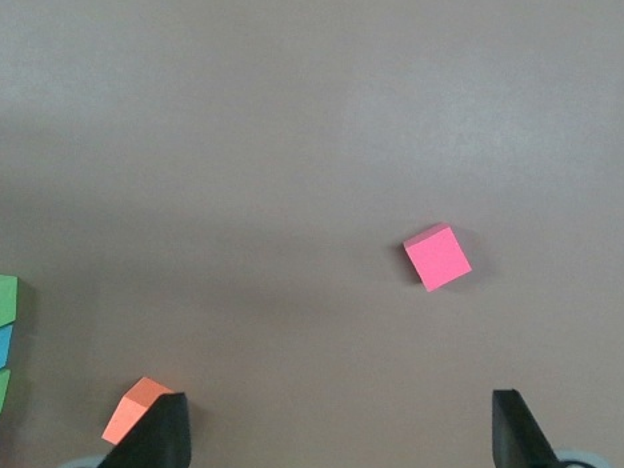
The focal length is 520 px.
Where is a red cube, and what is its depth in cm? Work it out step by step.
Position in the image: (438, 258)
Edges: (424, 230), (449, 281)
Span in pixels = √((449 − 424)² + (281 − 230)²) = 57 px
True span ≈ 6.9 cm
Depth = focal length × true span ÷ span in pixels = 520 × 6.9 ÷ 57 = 62.9 cm
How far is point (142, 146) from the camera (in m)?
0.667
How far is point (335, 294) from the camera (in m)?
0.682
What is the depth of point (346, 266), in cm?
67.9
